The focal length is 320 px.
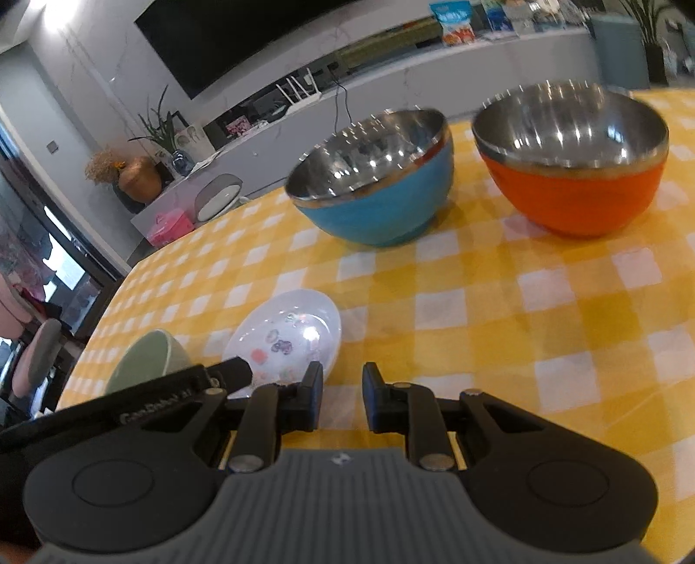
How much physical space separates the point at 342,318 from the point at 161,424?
151 mm

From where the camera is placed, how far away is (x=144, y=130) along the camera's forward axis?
5.318 ft

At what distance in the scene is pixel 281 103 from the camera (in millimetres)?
1470

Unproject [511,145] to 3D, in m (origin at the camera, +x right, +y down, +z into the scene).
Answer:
(0.107, -0.090, 0.170)

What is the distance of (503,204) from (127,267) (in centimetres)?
251.2

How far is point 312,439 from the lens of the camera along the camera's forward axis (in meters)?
0.161

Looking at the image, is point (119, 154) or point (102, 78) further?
point (119, 154)

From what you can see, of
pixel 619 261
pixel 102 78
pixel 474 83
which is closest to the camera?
pixel 619 261

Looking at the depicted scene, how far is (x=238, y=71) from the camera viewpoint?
136.3 centimetres

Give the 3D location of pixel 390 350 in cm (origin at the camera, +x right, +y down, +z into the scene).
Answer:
(2.7, 3.3, 17.6)

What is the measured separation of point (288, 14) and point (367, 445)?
5.269ft

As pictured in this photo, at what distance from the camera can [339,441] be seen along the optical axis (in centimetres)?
15.3

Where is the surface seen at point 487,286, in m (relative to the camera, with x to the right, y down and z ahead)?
(0.083, -0.002, 0.172)

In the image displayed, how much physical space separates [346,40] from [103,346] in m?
1.536

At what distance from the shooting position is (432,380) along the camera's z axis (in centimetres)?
15.3

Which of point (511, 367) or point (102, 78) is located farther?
point (102, 78)

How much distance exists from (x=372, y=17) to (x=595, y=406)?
1620 mm

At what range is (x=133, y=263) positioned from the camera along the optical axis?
6.869ft

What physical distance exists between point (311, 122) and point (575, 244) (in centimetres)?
141.0

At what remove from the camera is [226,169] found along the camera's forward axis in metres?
1.583

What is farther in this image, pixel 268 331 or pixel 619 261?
pixel 268 331

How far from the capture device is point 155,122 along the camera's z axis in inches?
62.05

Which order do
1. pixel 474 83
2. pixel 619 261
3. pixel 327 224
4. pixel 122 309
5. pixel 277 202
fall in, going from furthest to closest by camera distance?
1. pixel 474 83
2. pixel 122 309
3. pixel 277 202
4. pixel 327 224
5. pixel 619 261
